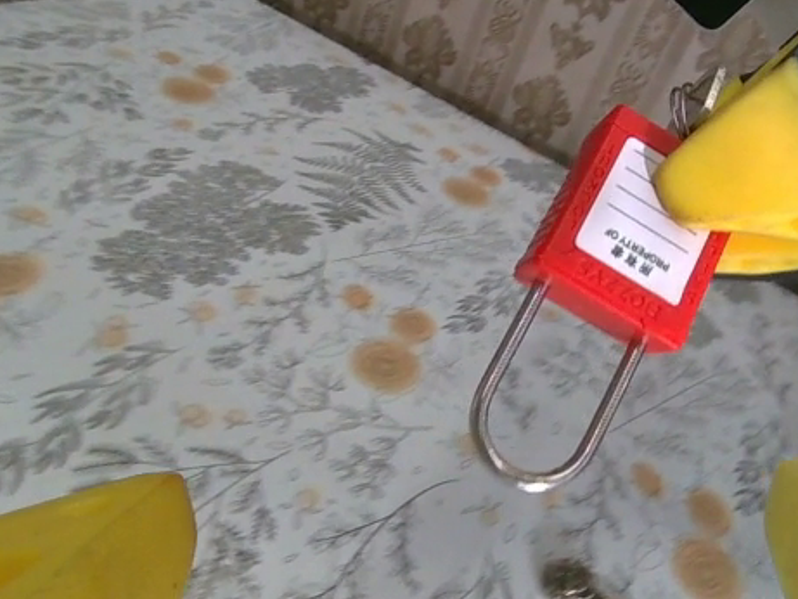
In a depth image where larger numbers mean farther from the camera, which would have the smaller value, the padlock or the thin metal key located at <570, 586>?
the padlock
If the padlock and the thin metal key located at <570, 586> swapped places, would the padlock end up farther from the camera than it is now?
yes
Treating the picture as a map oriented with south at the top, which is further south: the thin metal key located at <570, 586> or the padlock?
the padlock
